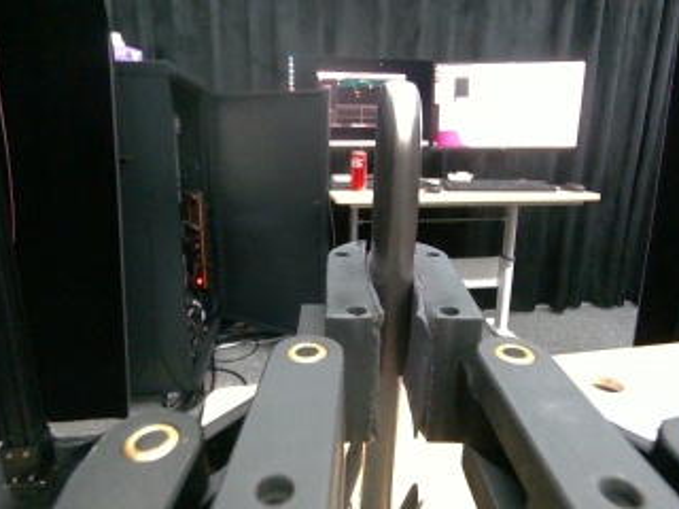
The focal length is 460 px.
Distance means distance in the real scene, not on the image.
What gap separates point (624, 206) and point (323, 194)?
5.671ft

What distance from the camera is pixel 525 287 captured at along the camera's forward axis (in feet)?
8.115

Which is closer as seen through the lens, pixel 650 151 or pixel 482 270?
pixel 482 270

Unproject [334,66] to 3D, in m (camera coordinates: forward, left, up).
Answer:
(1.780, 0.020, 0.726)

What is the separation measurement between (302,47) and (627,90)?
160.8 centimetres

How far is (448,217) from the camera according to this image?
2228 millimetres

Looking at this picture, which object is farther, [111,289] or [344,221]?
[344,221]

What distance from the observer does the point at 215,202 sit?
78.84 inches

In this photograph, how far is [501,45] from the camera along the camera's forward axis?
6.897 feet

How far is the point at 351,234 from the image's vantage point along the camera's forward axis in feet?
6.494

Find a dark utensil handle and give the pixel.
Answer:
(397,160)

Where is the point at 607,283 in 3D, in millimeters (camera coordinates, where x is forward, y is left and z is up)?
(2546, -1491, -159)

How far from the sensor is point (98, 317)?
4.209 feet

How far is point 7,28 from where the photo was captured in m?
1.062

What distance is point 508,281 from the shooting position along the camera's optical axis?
7.059 ft

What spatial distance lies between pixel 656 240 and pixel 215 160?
1658 millimetres

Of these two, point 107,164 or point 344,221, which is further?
point 344,221

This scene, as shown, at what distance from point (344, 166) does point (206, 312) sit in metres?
0.870
